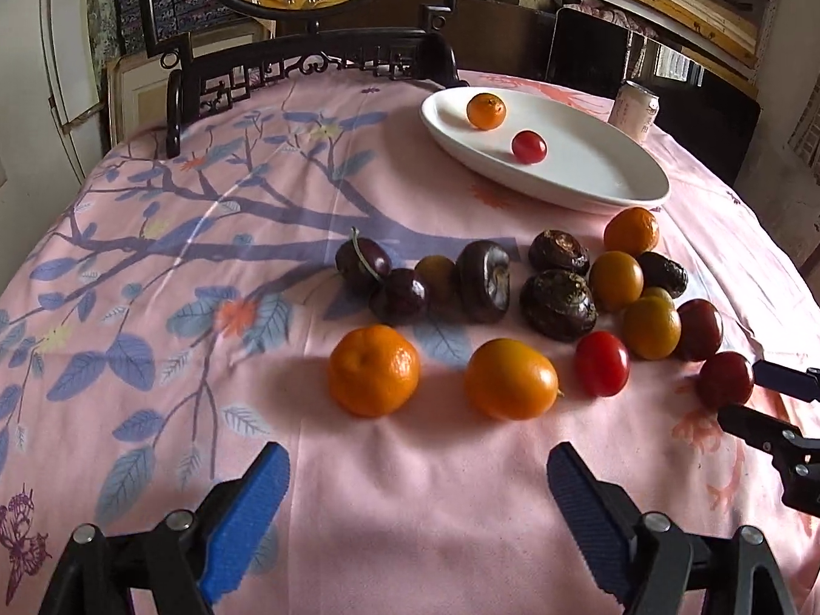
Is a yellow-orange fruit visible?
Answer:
yes
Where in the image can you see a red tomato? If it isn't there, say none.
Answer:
(x=529, y=145)
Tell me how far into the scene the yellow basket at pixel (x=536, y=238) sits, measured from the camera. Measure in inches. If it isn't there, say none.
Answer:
none
